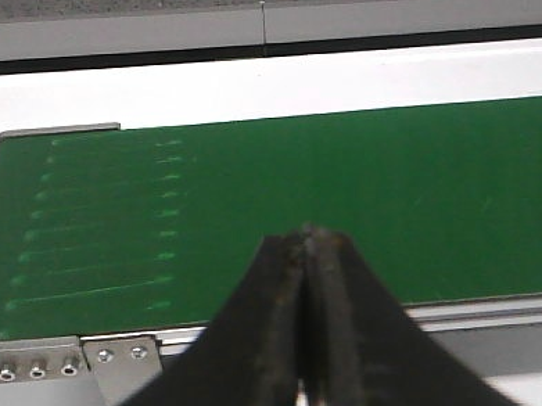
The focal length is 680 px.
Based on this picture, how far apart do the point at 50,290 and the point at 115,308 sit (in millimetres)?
37

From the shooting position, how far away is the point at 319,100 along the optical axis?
0.55 meters

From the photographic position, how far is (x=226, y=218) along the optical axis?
0.38m

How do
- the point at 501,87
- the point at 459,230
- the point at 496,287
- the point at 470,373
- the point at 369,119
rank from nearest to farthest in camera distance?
the point at 470,373 → the point at 496,287 → the point at 459,230 → the point at 369,119 → the point at 501,87

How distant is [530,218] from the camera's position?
364mm

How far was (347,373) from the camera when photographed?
0.08 metres

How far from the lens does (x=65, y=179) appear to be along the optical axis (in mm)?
407

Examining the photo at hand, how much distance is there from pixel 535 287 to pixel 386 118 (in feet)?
0.47

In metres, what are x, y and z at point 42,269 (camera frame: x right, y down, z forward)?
(-0.117, 0.033, 0.362)

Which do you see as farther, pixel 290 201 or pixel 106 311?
pixel 290 201

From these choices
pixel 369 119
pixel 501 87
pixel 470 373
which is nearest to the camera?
pixel 470 373

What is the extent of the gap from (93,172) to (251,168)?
94mm

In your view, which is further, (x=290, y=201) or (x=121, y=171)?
(x=121, y=171)

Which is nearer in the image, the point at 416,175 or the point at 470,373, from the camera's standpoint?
the point at 470,373

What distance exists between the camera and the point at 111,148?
16.64 inches

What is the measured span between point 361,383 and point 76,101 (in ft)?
1.75

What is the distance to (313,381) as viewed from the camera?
107 millimetres

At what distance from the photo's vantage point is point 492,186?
1.250ft

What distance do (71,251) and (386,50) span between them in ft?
1.14

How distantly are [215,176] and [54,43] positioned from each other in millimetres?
270

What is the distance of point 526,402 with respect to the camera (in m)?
0.37

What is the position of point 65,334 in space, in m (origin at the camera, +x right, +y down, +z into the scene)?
(-0.096, 0.061, 0.334)

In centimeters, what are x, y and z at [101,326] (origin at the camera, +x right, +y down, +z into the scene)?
(-8.0, 5.7, 33.6)
